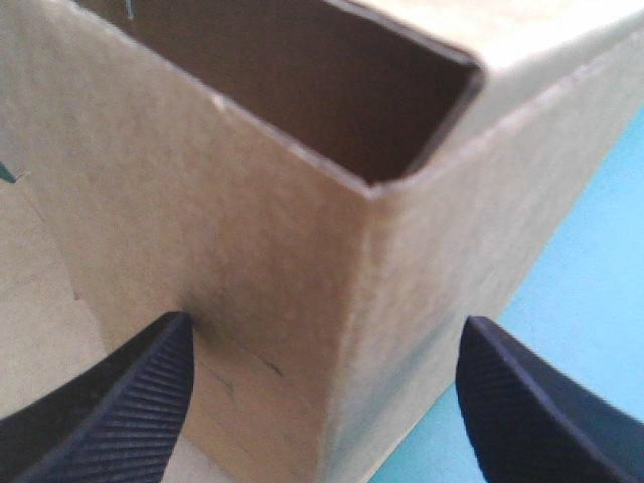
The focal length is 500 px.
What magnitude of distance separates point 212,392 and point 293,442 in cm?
3.5

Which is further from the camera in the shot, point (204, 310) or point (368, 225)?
point (204, 310)

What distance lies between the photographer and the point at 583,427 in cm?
7.5

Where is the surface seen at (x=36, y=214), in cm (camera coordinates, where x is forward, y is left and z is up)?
(29.8, 16.9, 0.2)

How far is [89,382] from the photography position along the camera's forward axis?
0.09m

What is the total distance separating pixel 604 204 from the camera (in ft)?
0.90

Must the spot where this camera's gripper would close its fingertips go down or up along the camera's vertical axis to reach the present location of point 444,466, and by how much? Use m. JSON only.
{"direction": "down", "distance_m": 0.074}

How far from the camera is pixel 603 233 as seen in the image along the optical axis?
0.866 ft

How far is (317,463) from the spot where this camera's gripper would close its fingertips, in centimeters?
3.0

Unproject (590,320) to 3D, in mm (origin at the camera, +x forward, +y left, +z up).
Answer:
(241, -129, -49)

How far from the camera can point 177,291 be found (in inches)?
4.89

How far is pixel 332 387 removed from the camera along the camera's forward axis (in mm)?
97

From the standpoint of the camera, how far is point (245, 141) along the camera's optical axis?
73mm

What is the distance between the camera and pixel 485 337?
0.346ft

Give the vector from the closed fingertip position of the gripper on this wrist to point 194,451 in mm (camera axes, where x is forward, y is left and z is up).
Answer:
(101, 57, -72)

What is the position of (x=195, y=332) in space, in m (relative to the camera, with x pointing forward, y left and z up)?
(0.132, 0.033, -0.030)

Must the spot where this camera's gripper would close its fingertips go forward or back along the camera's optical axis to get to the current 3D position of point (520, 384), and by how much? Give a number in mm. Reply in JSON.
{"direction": "back", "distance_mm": 33}

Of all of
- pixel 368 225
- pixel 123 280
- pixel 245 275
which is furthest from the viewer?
pixel 123 280

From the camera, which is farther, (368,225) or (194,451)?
(194,451)

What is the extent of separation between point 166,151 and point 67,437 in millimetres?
48

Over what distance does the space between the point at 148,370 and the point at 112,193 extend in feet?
0.15

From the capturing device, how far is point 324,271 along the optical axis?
7.7cm

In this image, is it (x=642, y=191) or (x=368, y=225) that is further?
(x=642, y=191)

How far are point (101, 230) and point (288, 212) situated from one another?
8.6 centimetres

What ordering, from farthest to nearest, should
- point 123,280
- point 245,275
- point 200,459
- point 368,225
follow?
1. point 200,459
2. point 123,280
3. point 245,275
4. point 368,225

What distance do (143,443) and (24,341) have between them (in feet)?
0.67

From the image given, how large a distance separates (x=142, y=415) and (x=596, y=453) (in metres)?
0.07
